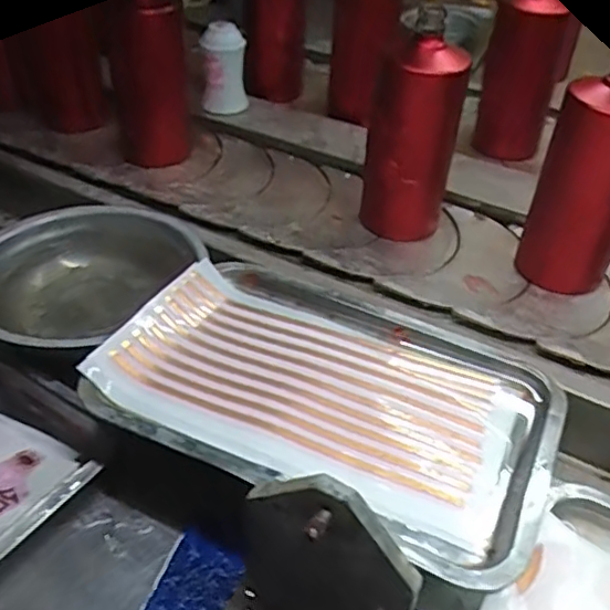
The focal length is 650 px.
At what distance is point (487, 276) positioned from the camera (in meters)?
0.62

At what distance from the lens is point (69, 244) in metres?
0.66

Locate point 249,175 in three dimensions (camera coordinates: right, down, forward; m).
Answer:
(-0.064, -0.150, 0.746)

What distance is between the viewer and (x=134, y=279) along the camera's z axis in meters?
0.63

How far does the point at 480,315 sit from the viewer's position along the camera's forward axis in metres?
0.57

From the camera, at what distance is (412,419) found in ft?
1.50

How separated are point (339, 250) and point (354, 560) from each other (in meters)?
0.37

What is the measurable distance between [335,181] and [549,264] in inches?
10.79

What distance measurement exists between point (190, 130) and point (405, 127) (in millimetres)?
381

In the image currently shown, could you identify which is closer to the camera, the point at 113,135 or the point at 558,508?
the point at 558,508

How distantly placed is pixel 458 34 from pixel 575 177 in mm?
573

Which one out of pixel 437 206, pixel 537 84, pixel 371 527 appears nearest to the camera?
pixel 371 527

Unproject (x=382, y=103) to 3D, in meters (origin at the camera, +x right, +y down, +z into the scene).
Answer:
(0.072, -0.185, 0.594)

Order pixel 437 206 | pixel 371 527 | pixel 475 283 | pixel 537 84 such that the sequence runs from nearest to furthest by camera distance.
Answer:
1. pixel 371 527
2. pixel 475 283
3. pixel 437 206
4. pixel 537 84

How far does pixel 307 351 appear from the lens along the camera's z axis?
505 mm

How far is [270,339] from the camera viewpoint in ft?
1.64

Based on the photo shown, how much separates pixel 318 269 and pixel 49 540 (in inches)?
12.52

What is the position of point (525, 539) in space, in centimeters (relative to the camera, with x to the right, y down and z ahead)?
(12.6, 13.4, 36.8)

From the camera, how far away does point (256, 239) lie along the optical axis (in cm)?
66.7

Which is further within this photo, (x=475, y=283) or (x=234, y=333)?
(x=475, y=283)

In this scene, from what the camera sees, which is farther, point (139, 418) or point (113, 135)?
point (113, 135)

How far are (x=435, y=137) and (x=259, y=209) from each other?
21.0 centimetres

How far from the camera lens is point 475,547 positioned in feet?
1.23
